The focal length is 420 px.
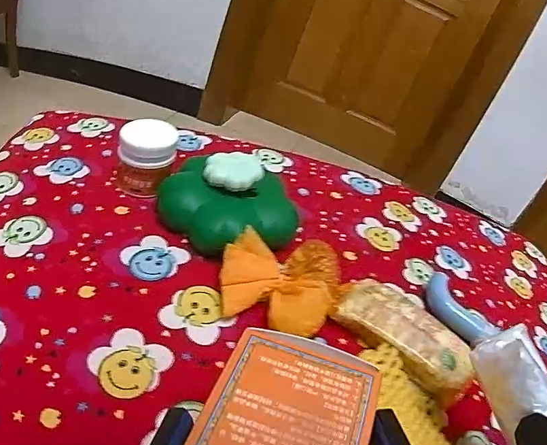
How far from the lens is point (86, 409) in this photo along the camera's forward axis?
155 millimetres

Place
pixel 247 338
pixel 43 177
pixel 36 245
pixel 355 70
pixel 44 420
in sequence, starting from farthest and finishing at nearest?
pixel 355 70 → pixel 43 177 → pixel 36 245 → pixel 44 420 → pixel 247 338

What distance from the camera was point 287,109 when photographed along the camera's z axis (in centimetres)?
175.5

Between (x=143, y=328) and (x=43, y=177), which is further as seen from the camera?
(x=43, y=177)

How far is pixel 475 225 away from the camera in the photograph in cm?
40.8

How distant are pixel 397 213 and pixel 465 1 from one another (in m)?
1.417

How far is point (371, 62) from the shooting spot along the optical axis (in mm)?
1561

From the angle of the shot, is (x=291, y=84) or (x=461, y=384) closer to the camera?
(x=461, y=384)

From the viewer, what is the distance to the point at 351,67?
159.5cm

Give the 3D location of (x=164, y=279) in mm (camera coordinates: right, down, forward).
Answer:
(-61, 31, 228)

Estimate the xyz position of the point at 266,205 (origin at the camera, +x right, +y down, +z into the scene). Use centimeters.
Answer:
(-0.5, -1.1, 27.3)

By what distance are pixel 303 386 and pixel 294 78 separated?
1701 mm

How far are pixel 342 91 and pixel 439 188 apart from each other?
0.551 m

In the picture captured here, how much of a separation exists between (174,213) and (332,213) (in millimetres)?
129

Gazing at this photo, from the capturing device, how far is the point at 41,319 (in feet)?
0.599

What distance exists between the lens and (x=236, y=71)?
1593 millimetres

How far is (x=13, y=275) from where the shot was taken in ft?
0.646

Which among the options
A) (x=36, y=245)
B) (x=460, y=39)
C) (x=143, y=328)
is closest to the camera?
(x=143, y=328)

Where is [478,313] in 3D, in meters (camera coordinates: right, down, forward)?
(0.159, 0.065, 0.291)

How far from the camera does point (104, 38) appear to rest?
155.0cm

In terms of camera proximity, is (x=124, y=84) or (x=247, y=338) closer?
(x=247, y=338)

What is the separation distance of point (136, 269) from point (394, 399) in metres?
0.157

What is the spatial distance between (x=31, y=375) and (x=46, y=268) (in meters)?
0.068
